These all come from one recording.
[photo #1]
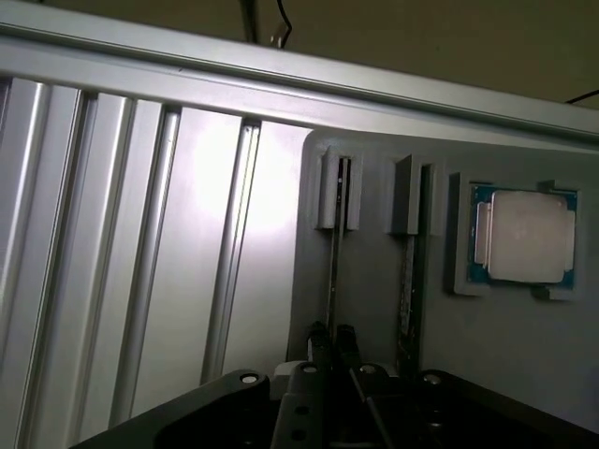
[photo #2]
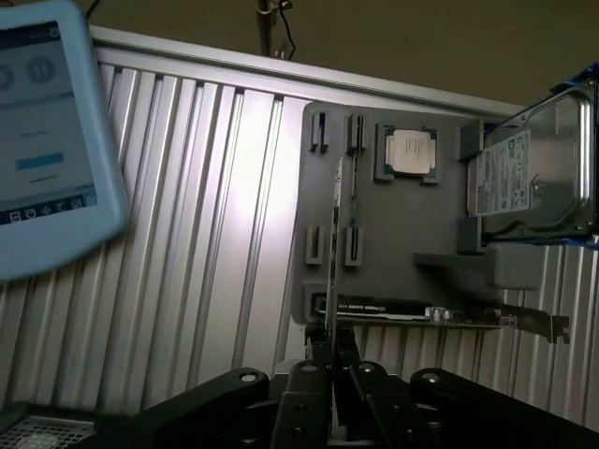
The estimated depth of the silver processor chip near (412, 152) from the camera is 35.4 centimeters.
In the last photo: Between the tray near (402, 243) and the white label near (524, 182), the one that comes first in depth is the white label.
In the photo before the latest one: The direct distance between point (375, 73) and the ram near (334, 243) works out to 9.0 centimeters.
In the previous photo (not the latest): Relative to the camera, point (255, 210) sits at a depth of 18.0 centimeters.
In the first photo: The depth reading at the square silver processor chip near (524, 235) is 16.9 centimeters.
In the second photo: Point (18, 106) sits 30.9 centimeters from the camera.
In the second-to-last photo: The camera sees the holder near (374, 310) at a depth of 17.5 centimeters.
